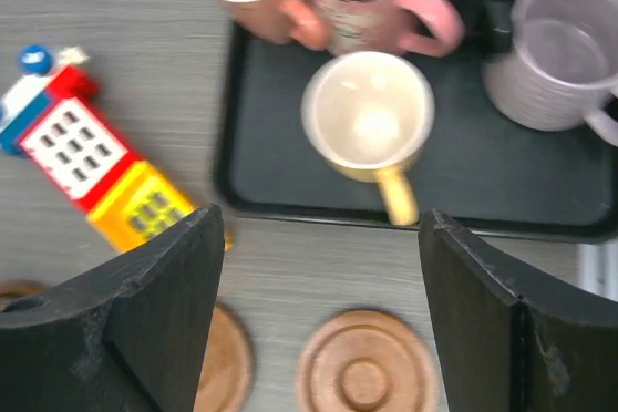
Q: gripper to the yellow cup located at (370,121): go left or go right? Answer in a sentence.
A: In the photo, the yellow cup located at (370,121) is found to the right of the gripper.
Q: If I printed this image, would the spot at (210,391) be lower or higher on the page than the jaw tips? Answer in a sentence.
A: The spot at (210,391) is lower in the image.
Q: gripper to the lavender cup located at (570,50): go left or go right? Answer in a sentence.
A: In the photo, the lavender cup located at (570,50) is found to the right of the gripper.
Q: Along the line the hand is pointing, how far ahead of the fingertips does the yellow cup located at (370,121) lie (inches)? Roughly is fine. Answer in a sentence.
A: The fingertips would draw level with the yellow cup located at (370,121) after a forward move of 6 in.
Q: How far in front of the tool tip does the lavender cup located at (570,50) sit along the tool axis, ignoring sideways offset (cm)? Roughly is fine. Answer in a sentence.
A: The remaining forward travel before the fingers are even with the lavender cup located at (570,50) is 25 cm.
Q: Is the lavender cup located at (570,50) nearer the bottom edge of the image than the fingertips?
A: No.
